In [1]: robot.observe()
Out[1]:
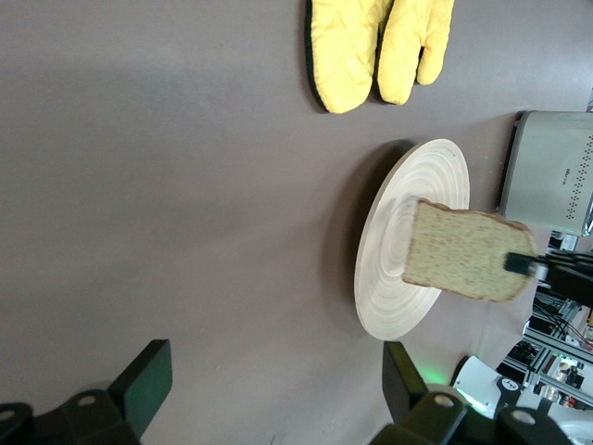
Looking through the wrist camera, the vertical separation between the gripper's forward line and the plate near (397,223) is 3 cm up.
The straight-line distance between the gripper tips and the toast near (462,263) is 37 cm.
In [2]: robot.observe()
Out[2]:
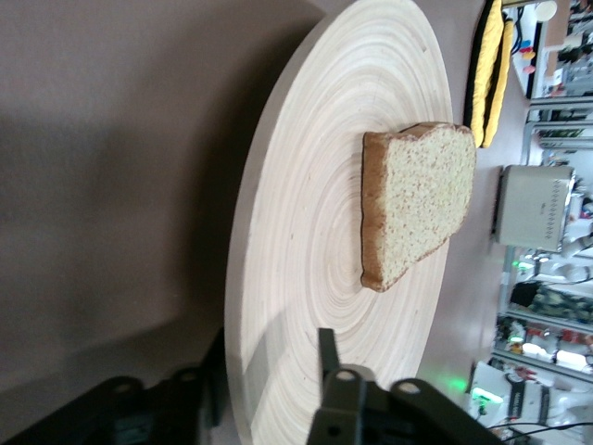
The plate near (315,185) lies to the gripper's right.
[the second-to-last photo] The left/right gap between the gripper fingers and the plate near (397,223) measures 15 cm to the right.
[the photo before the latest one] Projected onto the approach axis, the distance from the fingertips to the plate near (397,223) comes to 36 cm.
